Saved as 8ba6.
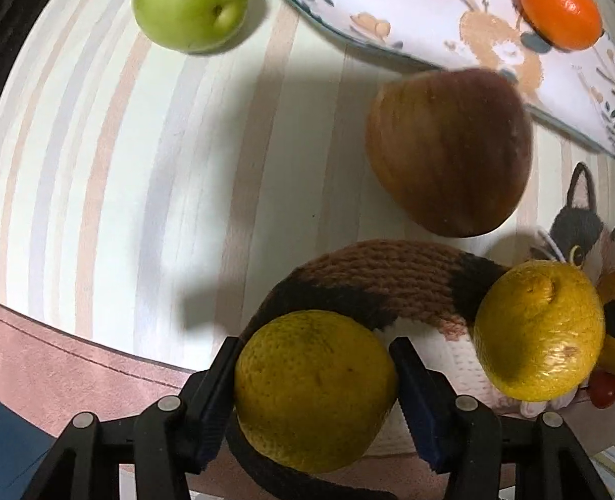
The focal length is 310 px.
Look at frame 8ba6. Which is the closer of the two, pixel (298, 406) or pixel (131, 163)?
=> Pixel (298, 406).
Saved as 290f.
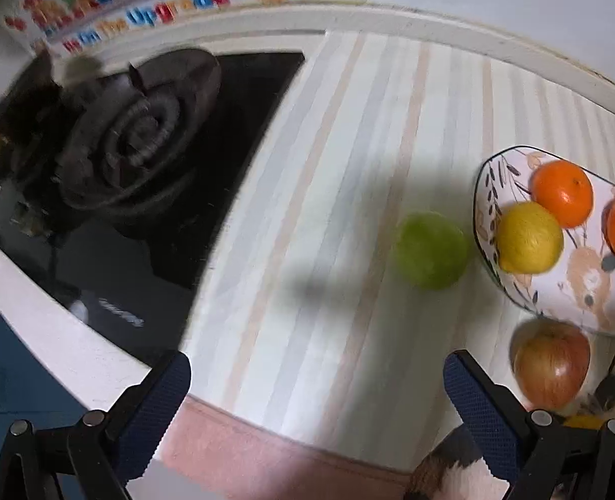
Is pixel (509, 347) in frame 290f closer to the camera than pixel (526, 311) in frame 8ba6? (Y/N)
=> N.
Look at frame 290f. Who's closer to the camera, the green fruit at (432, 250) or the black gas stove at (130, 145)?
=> The green fruit.
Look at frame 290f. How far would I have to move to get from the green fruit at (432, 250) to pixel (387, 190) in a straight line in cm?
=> 9.2 centimetres.
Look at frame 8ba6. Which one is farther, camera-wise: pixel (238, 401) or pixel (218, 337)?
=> Pixel (218, 337).
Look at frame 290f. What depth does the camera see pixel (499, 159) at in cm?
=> 23.2 centimetres.
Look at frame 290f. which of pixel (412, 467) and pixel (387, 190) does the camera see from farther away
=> Pixel (387, 190).
